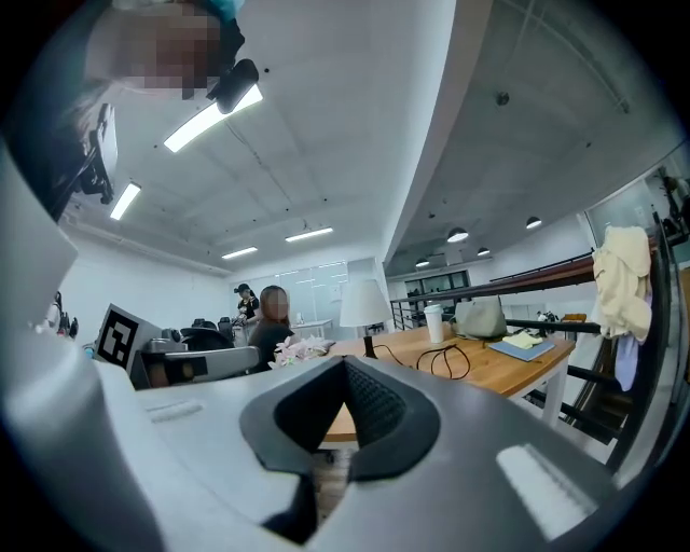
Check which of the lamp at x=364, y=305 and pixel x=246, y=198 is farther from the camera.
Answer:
pixel x=246, y=198
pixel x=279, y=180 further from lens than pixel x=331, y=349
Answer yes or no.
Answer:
yes
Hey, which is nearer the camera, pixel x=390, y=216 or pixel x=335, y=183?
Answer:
pixel x=390, y=216
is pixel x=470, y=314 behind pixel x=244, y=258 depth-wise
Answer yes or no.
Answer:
no
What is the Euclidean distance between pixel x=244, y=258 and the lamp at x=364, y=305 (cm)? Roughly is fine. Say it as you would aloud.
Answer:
six hundred twenty-one centimetres
